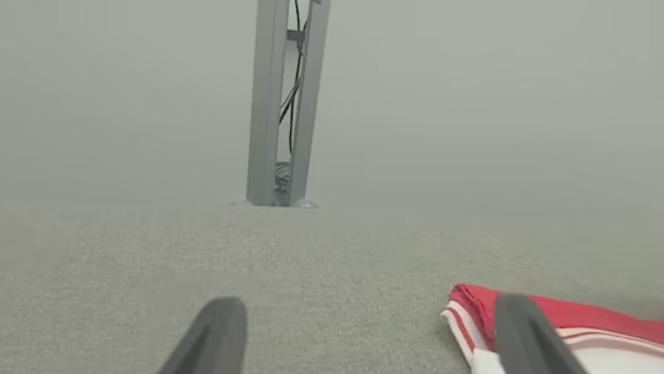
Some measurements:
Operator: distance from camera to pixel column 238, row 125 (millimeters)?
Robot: 702
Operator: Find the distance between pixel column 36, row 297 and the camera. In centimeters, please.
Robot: 30.5
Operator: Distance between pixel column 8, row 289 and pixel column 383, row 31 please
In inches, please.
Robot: 19.3
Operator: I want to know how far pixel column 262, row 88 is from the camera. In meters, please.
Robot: 0.694
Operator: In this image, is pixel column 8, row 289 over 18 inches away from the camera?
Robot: No.
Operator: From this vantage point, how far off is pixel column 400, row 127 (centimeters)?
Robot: 74.3
